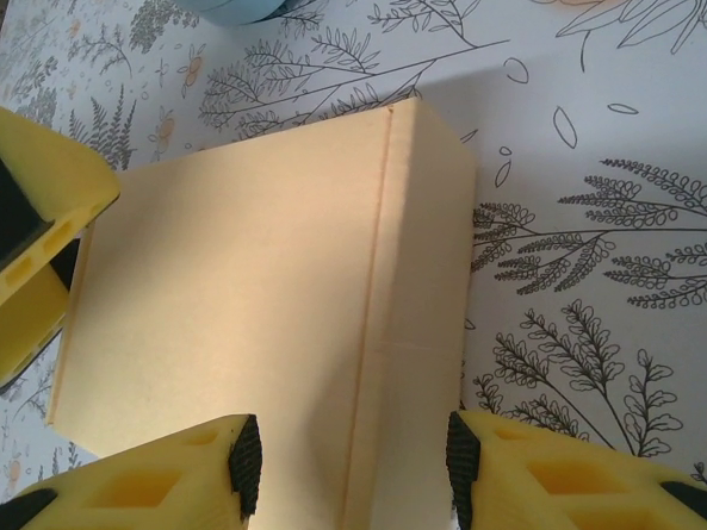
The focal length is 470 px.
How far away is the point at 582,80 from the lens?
0.123 metres

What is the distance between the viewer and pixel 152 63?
275 mm

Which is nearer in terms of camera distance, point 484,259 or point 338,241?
point 338,241

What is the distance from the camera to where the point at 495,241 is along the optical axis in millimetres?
129

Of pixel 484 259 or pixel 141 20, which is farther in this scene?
pixel 141 20

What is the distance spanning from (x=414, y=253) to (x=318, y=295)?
2.4 cm

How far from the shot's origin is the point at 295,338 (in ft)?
0.357

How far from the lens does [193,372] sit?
0.129 m

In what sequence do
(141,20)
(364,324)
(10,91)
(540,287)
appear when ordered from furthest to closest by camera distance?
(10,91) > (141,20) > (540,287) > (364,324)

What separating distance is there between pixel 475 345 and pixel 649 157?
6.3cm

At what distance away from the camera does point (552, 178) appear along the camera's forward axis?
0.405ft

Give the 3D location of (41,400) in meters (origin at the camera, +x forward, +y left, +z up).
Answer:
(0.276, 0.188, -0.082)

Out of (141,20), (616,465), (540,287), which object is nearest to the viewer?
(616,465)

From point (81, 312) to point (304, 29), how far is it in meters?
0.146

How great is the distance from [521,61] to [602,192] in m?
0.048

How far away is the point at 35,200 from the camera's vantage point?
0.107m

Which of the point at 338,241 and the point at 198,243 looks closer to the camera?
the point at 338,241

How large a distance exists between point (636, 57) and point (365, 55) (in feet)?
0.299

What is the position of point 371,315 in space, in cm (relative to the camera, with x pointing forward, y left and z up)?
(9.8, -0.4, -1.1)

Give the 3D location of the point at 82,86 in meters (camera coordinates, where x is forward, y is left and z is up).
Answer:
(0.335, 0.199, 0.131)

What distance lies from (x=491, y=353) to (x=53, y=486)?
9.9 centimetres

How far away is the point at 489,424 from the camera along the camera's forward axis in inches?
3.25

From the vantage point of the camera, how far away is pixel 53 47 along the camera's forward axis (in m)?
0.394
